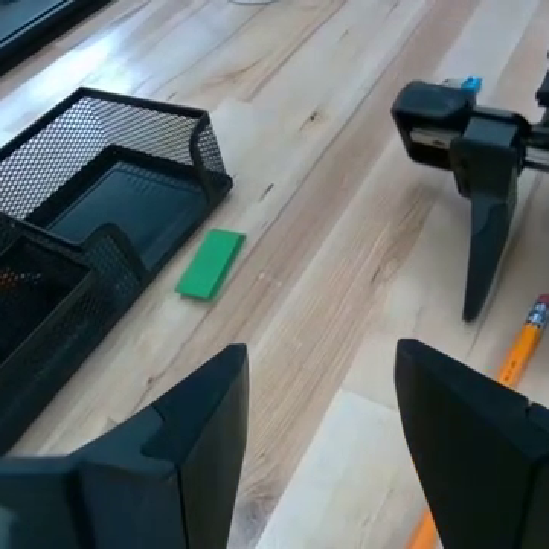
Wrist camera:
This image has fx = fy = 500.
Question: So how far away from us is the orange pencil at (526, 342) in this picture? Answer in a sentence.
Answer: I'd estimate 212 millimetres.

Question: If I wanted my jaws lined up with the orange pencil at (526, 342), how far would I slide sideways? Answer in a sentence.
Answer: It comes to 96 millimetres right.

